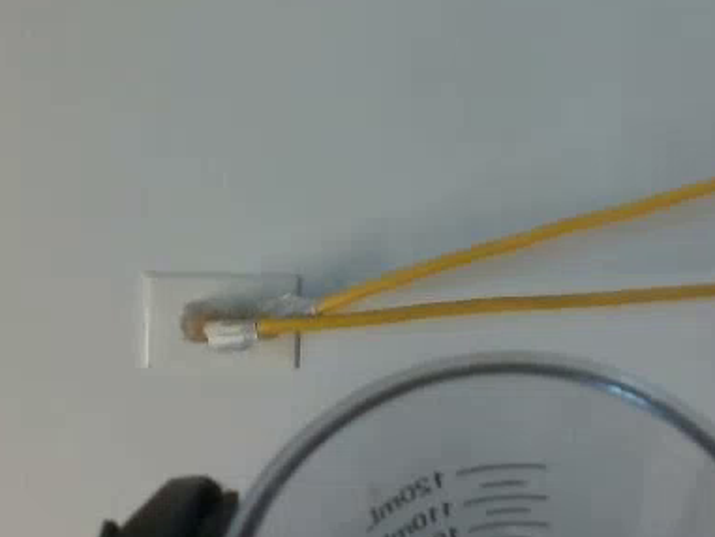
What's the range from the camera to the socket at (222, 322), in m? Round it.
0.86 m
What's the depth of point (655, 153) in this frame, in m? Round it.
0.98 m
how about point (250, 136), is it farther than 0.54 m from the camera
Return a boolean.
true
Point (310, 297) from the socket at (222, 322), distance, in m? Round it.
0.10 m
Where along the depth axis is point (440, 72), counting from the camera, in m? Round it.
0.94 m
What's the distance to point (248, 132) from the camera position, in m? Round it.
0.91 m
Depth estimate for point (310, 297), please. I need it in m. Round it.
0.93 m
